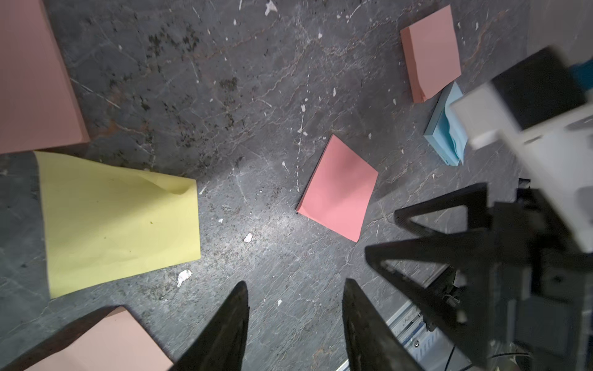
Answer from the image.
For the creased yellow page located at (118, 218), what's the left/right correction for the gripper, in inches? My estimate is 4.2 in to the left.
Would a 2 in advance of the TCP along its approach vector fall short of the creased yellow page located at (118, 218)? no
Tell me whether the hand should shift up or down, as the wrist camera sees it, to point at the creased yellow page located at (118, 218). Move the hand up.
